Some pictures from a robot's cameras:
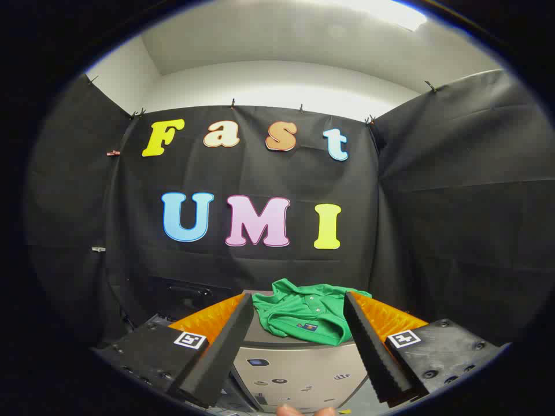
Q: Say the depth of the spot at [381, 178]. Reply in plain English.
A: Somewhere near 104cm.
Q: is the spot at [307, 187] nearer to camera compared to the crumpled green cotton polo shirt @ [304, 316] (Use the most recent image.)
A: No.
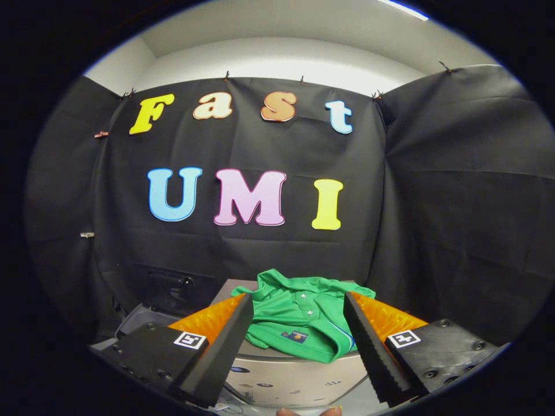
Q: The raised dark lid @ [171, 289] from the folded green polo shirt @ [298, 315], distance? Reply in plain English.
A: About 46cm apart.
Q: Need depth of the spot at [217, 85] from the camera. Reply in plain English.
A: I'd say 94cm.
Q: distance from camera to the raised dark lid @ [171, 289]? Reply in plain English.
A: 51cm.
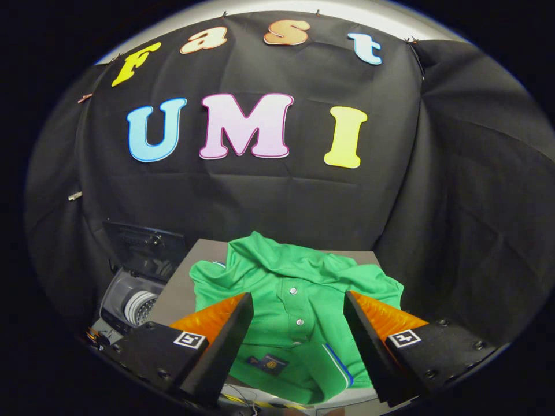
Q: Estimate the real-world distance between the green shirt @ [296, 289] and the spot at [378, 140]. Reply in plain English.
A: Roughly 75cm in a straight line.
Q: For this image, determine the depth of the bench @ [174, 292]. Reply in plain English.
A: Looks like 24cm.
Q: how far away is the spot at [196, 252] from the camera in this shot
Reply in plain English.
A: The camera is 35cm from the spot at [196, 252].
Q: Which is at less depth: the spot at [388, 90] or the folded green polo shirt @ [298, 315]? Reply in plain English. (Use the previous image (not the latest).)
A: I'd say the folded green polo shirt @ [298, 315].
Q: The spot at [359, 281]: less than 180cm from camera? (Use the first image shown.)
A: Yes.
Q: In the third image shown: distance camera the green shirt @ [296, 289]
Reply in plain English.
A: About 22cm.
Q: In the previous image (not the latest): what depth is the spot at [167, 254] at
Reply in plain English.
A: Maybe 88cm.
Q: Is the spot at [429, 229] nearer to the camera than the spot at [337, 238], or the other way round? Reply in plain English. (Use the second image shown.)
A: The spot at [429, 229] is nearer.
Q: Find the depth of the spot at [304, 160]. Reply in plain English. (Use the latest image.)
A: Around 74cm.
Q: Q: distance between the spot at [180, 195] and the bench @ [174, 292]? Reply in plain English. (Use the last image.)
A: They're about 63cm apart.
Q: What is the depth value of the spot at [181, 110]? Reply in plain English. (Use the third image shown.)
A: It's about 61cm away.
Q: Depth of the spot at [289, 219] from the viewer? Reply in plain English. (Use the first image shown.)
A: Its depth is about 108cm.
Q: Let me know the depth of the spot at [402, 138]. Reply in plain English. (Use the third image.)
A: 64cm.
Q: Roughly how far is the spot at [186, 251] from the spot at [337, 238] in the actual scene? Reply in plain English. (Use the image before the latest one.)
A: Approximately 82cm.
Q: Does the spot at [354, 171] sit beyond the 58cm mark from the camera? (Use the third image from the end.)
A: Yes.
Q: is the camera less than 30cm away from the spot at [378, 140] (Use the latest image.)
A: No.
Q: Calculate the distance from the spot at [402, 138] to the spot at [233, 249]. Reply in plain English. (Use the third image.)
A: That's roughly 82cm.
